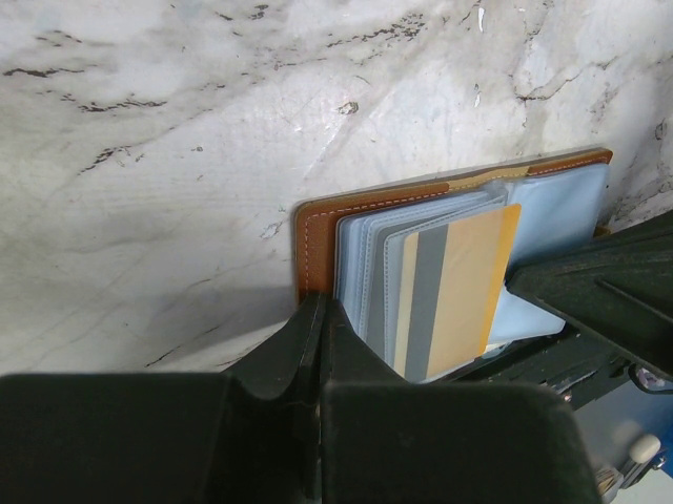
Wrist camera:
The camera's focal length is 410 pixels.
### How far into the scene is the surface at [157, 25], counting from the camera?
8.9 cm.

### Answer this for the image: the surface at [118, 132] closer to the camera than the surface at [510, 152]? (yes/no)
Yes.

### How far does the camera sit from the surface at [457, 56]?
12.9 cm.

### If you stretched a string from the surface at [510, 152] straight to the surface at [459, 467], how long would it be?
15.9 cm.

